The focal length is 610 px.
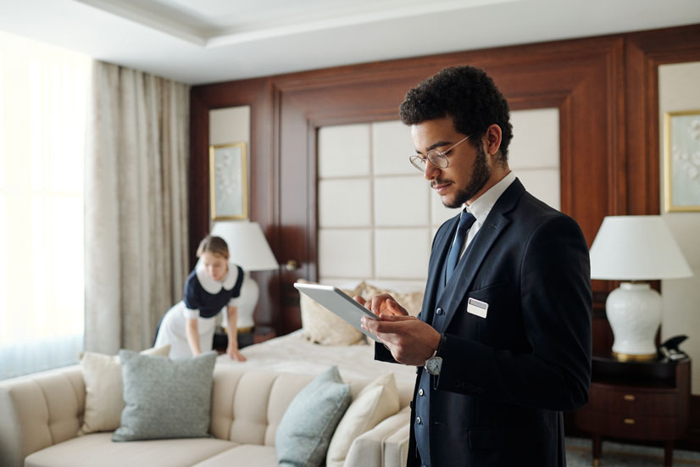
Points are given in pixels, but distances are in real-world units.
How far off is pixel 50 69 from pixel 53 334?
1.84 meters

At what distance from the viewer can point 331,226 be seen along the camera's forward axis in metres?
4.90

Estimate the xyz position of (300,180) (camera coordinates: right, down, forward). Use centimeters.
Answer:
(-40, -43, 498)

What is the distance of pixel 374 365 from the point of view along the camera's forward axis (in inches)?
141

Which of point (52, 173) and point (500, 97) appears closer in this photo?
point (500, 97)

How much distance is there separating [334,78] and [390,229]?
4.22 feet

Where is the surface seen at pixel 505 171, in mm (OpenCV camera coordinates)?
(333, -133, 1310)

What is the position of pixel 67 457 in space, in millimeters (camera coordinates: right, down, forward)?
(-1213, 960, 2623)

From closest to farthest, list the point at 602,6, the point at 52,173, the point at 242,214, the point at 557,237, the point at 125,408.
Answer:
the point at 557,237 → the point at 125,408 → the point at 602,6 → the point at 52,173 → the point at 242,214

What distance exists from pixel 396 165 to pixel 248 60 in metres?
1.39

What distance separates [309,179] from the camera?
495 cm

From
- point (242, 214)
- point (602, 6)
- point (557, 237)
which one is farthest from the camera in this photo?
point (242, 214)

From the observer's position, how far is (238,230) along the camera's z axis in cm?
464

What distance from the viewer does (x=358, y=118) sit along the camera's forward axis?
187 inches

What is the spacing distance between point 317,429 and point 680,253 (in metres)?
2.38

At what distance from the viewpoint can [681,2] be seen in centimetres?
350

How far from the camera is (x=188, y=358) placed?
295 cm

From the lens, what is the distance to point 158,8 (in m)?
3.97

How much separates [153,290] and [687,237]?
394cm

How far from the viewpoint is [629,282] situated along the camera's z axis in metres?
3.84

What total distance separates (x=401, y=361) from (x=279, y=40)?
3.49m

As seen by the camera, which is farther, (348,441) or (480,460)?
(348,441)

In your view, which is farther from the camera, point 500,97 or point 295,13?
point 295,13
